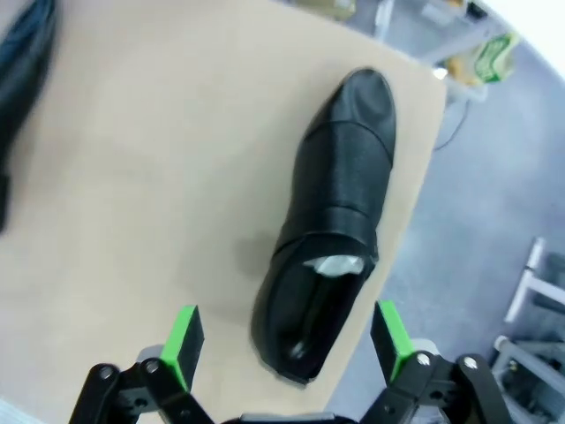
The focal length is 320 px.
Judging by depth only, is the shoe @ 331,221 nearer to the viewer than point 302,402?
Yes
For this image, determine the depth of point 147,152. A rough figure will do.
11 inches
What's the camera depth reading for point 31,217? A rough figure will do.
10 inches
Need to know how much deeper point 361,384 is than point 101,156. A rough figure will do.
44 inches
Between the shoe @ 331,221 and point 393,165, how far is it? A rough figure will do.
5 inches
